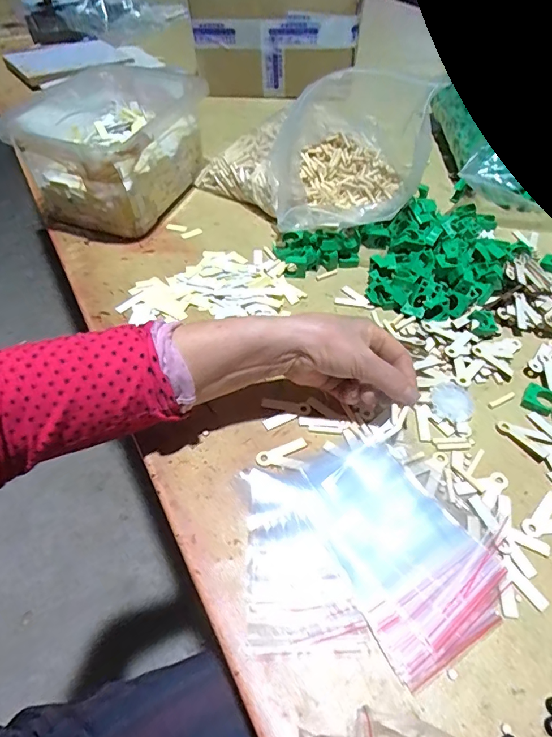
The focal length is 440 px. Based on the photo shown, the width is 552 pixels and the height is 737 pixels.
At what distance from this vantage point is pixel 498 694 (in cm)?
27.5

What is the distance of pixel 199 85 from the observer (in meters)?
0.609

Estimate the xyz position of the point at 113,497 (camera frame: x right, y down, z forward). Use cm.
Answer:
(-39.5, 31.4, 107.4)

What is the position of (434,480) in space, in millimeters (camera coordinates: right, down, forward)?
(131, 92, 364)

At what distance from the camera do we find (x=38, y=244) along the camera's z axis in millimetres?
1590

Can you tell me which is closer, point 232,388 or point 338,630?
point 338,630

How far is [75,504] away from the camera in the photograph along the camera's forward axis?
3.503ft

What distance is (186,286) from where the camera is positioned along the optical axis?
504 millimetres

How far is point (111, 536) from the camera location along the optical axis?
40.15 inches

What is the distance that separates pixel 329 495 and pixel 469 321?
24.7 centimetres

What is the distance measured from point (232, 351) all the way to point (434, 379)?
8.04 inches

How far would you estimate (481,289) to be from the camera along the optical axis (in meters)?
0.482

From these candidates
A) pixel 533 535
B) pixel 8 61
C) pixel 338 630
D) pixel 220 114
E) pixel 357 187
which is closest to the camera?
pixel 338 630

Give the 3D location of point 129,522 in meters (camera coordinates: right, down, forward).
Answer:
(-0.345, 0.361, 1.038)

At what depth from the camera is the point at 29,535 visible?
1022mm

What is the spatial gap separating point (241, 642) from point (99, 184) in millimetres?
488

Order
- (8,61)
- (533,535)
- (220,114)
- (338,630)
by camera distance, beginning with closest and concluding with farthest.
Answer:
(338,630)
(533,535)
(220,114)
(8,61)

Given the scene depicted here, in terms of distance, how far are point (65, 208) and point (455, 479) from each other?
542 mm

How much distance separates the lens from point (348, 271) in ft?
1.746

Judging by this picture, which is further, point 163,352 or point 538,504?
point 538,504

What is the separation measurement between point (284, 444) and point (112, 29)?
1.191m

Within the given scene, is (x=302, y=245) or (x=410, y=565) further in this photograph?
(x=302, y=245)

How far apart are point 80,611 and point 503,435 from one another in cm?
93.3
